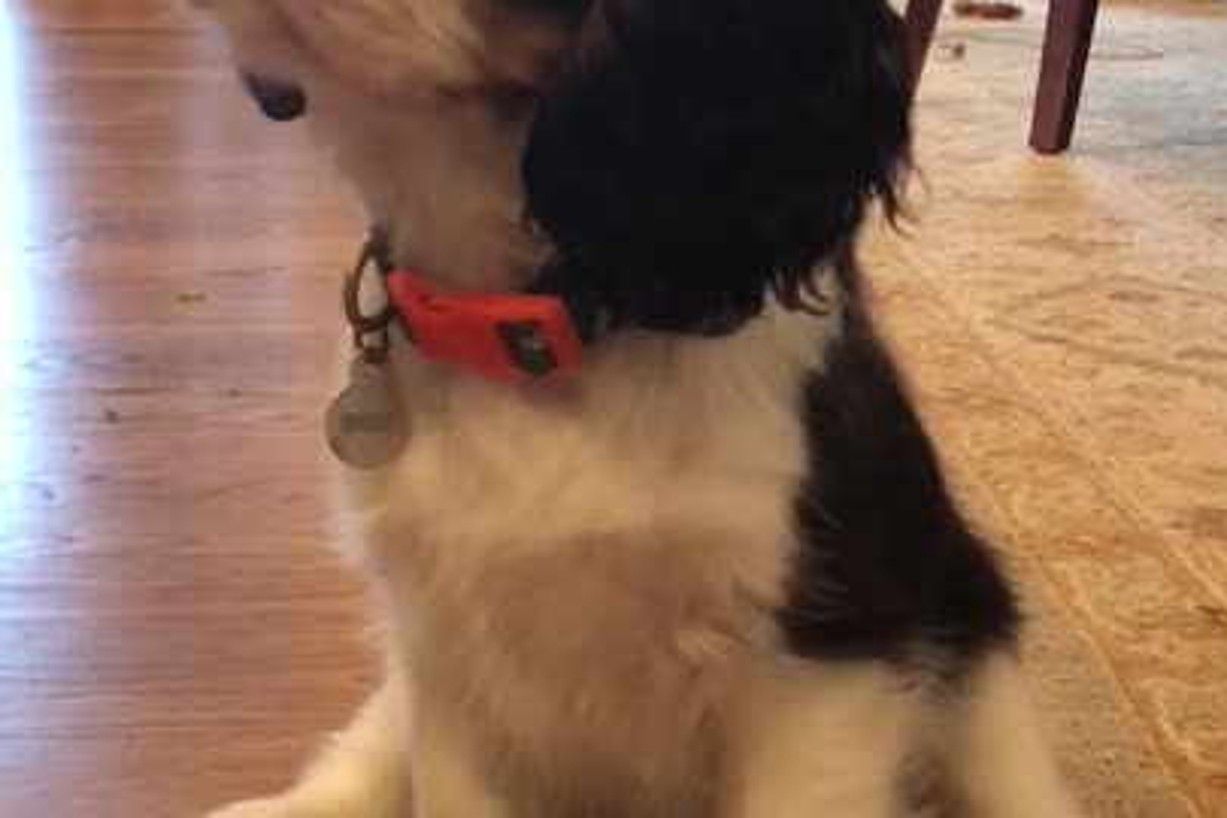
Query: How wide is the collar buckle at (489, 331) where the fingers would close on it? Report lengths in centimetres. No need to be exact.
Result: About 2 cm, judging by the image.
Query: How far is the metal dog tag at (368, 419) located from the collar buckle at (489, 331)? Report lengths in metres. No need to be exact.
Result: Looks like 0.05 m.
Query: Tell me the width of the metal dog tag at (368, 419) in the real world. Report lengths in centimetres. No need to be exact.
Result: Somewhere near 2 cm.
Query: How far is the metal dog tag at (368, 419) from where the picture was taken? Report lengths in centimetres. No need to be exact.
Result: About 94 cm.
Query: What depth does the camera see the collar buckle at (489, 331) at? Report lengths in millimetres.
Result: Roughly 909 mm.
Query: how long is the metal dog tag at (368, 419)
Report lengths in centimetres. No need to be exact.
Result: Best guess, 3 cm.
